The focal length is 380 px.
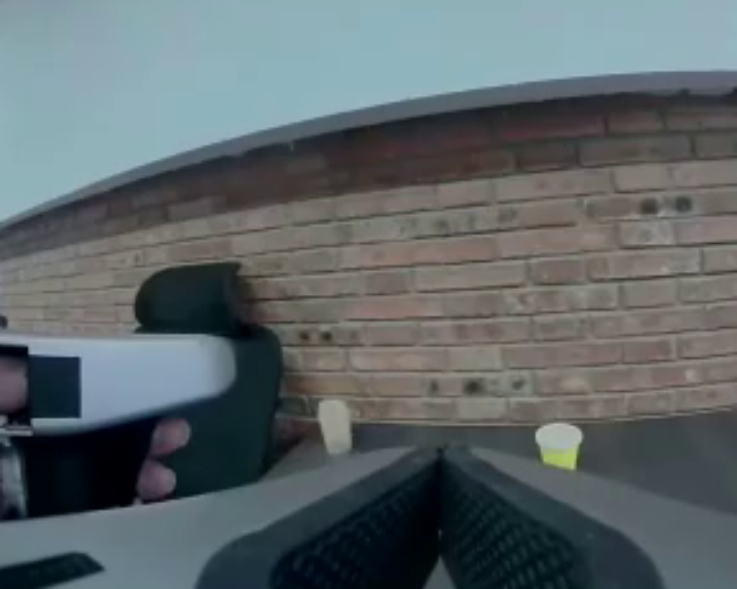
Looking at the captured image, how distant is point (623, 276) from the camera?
0.618 m

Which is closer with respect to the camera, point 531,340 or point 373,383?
point 531,340

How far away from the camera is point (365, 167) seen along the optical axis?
2.579ft

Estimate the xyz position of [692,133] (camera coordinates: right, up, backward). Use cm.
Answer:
(59.4, 29.5, -52.3)

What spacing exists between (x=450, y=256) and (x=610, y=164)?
14.13 inches

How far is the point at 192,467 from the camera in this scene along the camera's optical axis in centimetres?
84.1

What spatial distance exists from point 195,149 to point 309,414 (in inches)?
25.88

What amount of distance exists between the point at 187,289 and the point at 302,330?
0.274 metres

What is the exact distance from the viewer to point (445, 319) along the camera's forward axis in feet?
2.516

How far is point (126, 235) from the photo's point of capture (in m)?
1.117

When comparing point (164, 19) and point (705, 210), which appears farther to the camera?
point (164, 19)

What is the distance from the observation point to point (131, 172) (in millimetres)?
910

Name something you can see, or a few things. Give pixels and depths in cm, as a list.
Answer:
- beige cup (335, 427): 74.8 cm
- yellow cup (559, 444): 51.7 cm

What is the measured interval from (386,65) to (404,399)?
66.7cm

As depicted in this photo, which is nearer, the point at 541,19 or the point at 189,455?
the point at 541,19

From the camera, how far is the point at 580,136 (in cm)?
61.1

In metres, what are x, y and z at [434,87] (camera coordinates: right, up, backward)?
(0.102, 0.346, -0.584)

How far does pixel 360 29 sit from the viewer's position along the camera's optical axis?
2.033ft
